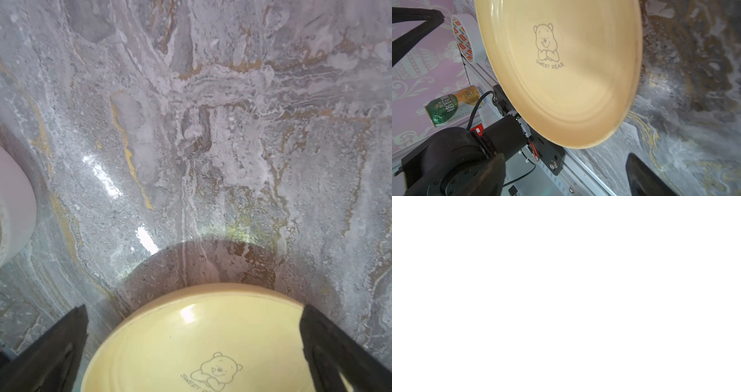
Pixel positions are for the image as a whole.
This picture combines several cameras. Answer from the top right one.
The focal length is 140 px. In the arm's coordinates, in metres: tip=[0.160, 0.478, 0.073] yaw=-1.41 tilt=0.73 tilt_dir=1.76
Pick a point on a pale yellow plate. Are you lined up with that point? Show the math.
Pale yellow plate: pixel (558, 46)
Where the gripper would land if it went straight down: (595, 127)
Error right in the picture: about -0.055 m
Error up in the picture: about 0.054 m
Picture right, in the arm's axes = (cos(yaw), sin(yaw)) = (cos(-1.41), sin(-1.41)) = (0.160, -0.987)
Picture up, in the arm's axes = (-sin(yaw), cos(yaw)) = (0.987, 0.160)
Move = error right * picture right + error up * picture up = -0.055 * (0.160, -0.987) + 0.054 * (0.987, 0.160) = (0.044, 0.063) m
New position = tip + move = (0.160, 0.478) + (0.044, 0.063) = (0.204, 0.541) m
Distance to move = sqrt(0.044^2 + 0.063^2) = 0.077 m
Lined up (within 0.02 m)? 0.077 >= 0.02, so no
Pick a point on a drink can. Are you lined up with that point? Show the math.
Drink can: pixel (454, 104)
Where the gripper would land if it went straight down: (595, 127)
Error right in the picture: about -0.342 m
Error up in the picture: about -0.117 m (measured in the arm's xy plane; from this camera angle, the point appears above the landing spot)
Picture right, in the arm's axes = (cos(yaw), sin(yaw)) = (cos(-1.41), sin(-1.41)) = (0.160, -0.987)
Picture up, in the arm's axes = (-sin(yaw), cos(yaw)) = (0.987, 0.160)
Move = error right * picture right + error up * picture up = -0.342 * (0.160, -0.987) + (-0.117) * (0.987, 0.160) = (-0.170, 0.319) m
New position = tip + move = (0.160, 0.478) + (-0.170, 0.319) = (-0.010, 0.797) m
Distance to move = sqrt((-0.170)^2 + 0.319^2) = 0.361 m
Lined up (within 0.02 m)? 0.361 >= 0.02, so no
